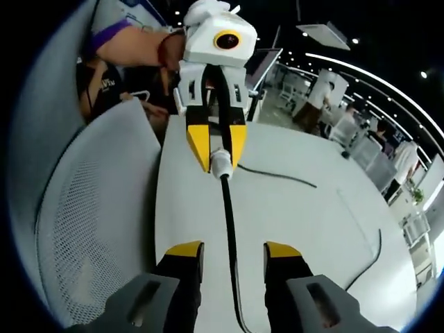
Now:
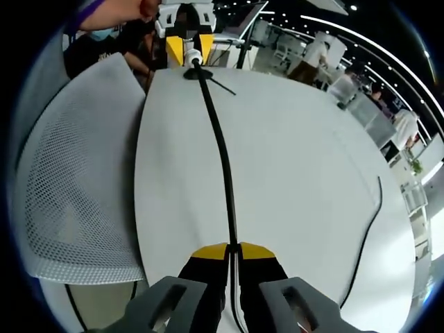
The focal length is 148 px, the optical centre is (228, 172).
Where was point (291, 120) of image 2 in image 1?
[298, 182]
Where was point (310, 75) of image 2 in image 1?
[314, 116]
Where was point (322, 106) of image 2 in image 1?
[326, 157]
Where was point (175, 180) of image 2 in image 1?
hidden
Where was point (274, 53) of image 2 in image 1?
[280, 93]
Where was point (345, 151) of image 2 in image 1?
[346, 207]
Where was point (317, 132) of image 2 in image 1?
[321, 192]
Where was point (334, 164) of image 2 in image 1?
[334, 223]
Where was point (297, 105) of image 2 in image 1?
[304, 162]
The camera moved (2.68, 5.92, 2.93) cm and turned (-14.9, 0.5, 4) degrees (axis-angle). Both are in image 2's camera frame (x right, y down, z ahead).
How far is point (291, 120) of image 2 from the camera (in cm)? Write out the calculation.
Match in image 1: (298, 182)
Lens distortion: too large to triangulate
Depth ≈ 37.8 cm
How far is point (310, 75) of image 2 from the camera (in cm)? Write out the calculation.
Match in image 1: (314, 116)
Lens distortion: too large to triangulate
Depth ≈ 256.3 cm
